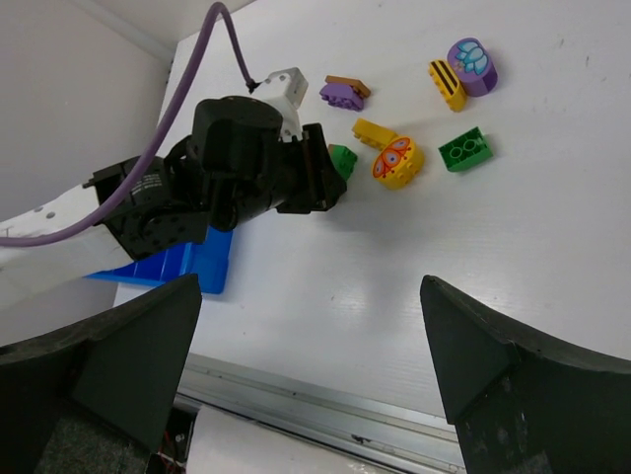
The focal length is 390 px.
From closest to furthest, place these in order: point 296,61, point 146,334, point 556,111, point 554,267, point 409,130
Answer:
1. point 146,334
2. point 554,267
3. point 556,111
4. point 409,130
5. point 296,61

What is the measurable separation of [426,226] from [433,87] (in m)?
0.18

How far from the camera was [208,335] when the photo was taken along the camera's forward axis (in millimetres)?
616

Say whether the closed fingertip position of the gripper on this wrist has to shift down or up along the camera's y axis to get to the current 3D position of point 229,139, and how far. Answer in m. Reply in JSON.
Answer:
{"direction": "up", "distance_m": 0.095}

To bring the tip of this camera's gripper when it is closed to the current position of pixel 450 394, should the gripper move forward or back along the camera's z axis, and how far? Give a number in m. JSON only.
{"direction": "back", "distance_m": 0.035}

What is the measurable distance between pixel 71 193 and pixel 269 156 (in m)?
0.17

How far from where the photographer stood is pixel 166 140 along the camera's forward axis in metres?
0.85

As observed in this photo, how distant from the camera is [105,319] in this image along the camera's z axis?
3.80 inches

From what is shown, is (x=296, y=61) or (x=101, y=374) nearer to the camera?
(x=101, y=374)

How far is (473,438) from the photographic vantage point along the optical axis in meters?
0.10

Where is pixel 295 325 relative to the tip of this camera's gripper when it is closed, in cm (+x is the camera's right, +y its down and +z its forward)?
(-3.3, 10.3, 37.1)

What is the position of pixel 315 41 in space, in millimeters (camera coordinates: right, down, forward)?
(-15, -320, 642)

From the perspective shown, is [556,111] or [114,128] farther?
[114,128]

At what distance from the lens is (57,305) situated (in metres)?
0.78

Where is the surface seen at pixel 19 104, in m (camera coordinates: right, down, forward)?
(-0.589, -0.250, 0.739)

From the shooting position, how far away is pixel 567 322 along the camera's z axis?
1.129 feet

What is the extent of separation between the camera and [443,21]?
505 millimetres

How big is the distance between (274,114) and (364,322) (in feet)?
0.86

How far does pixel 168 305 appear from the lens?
120 millimetres

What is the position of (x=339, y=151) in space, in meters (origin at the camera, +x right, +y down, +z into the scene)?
(0.020, -0.108, 0.510)

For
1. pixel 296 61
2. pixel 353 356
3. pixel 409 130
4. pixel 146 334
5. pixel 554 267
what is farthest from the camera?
pixel 296 61

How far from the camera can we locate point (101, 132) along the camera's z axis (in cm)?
85.5

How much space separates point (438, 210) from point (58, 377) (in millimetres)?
417

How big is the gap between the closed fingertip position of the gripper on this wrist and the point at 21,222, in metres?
0.28

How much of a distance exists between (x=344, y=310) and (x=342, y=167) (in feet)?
0.61
